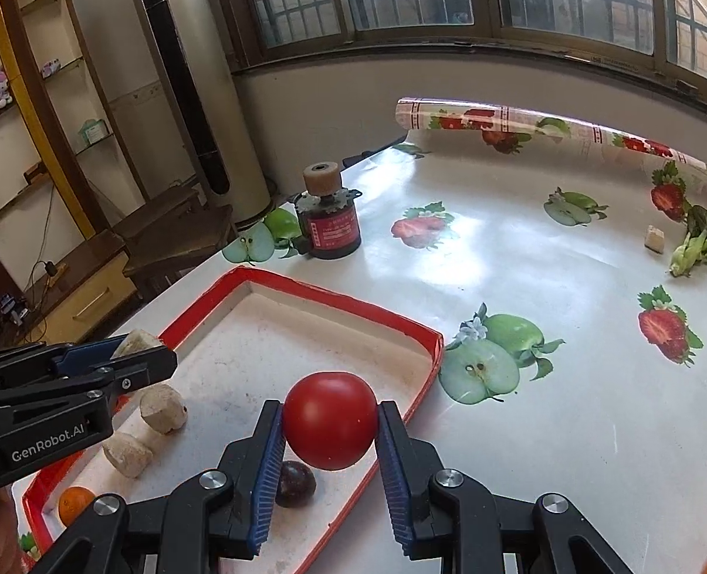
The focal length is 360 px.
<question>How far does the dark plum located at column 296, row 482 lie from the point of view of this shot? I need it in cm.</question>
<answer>17.6</answer>
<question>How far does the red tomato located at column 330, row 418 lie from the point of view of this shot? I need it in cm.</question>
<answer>10.5</answer>
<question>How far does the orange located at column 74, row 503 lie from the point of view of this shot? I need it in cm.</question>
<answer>15.6</answer>
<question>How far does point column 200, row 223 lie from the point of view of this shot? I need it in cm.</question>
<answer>114.6</answer>
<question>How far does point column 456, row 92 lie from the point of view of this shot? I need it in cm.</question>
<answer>116.8</answer>
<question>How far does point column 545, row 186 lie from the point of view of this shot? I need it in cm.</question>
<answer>41.9</answer>
